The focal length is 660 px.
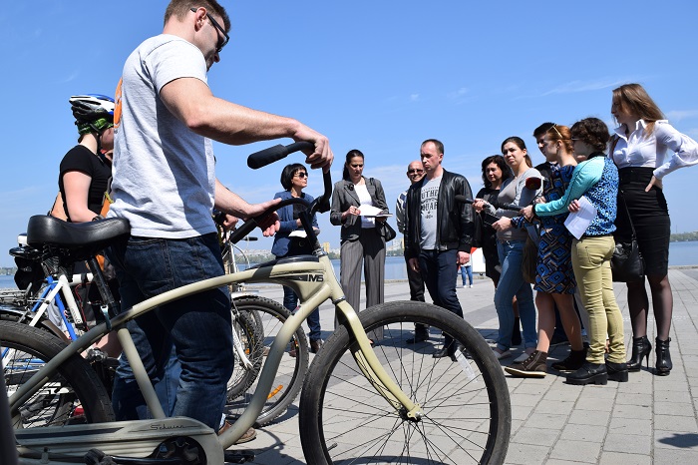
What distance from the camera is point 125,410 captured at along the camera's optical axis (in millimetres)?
2676

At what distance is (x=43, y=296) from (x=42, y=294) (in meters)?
0.01

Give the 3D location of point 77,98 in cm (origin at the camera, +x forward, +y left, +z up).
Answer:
(399, 164, 81)

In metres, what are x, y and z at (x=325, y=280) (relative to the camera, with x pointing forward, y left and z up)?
(2.67, 0.09, -0.19)

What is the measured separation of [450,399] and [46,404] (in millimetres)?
2085

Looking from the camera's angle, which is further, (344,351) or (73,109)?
(73,109)

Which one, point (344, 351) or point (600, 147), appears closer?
point (344, 351)

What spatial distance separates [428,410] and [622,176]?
3177mm

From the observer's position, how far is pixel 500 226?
608 centimetres

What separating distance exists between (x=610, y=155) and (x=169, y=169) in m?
4.18

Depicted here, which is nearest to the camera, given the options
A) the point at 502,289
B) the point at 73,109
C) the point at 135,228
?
the point at 135,228

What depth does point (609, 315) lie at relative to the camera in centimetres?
500

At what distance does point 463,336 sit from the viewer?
2693mm

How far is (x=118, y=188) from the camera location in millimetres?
2479

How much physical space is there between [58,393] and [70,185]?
161 centimetres

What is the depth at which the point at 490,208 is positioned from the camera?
6039 mm

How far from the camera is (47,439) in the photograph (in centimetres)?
233

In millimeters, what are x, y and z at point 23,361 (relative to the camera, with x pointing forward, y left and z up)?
(2621, 1289, -511)

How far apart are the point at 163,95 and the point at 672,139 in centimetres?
421

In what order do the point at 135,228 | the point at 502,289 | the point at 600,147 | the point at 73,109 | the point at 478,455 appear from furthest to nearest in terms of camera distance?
the point at 502,289 > the point at 600,147 > the point at 73,109 > the point at 478,455 > the point at 135,228

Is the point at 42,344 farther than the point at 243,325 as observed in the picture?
No

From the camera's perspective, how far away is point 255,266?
8.37 ft

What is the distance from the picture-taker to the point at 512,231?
607cm
